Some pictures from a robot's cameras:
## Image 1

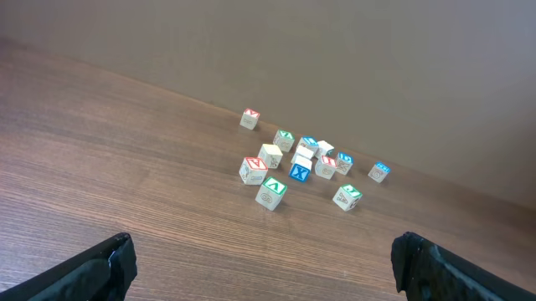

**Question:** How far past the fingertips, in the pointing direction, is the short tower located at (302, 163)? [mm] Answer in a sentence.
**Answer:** The short tower located at (302, 163) lies ahead of the gripper tips, along the gripper axis, by 338mm.

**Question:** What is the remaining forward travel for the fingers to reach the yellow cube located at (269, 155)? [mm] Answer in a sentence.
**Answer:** Projected onto the approach axis, the distance from the fingertips to the yellow cube located at (269, 155) comes to 335mm.

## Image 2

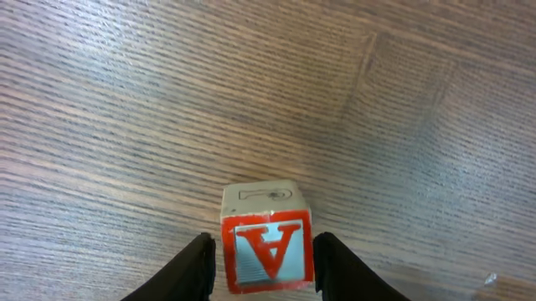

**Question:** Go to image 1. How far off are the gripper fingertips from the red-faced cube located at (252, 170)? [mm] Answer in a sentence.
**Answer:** The distance separating the red-faced cube located at (252, 170) from the fingertips is 307mm.

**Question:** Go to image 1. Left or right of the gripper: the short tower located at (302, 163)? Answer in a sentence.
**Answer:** With the gripper as reference, the short tower located at (302, 163) sits to the right.

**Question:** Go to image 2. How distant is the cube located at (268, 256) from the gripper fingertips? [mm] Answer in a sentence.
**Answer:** The gap from the gripper tips to the cube located at (268, 256) is around 13mm.

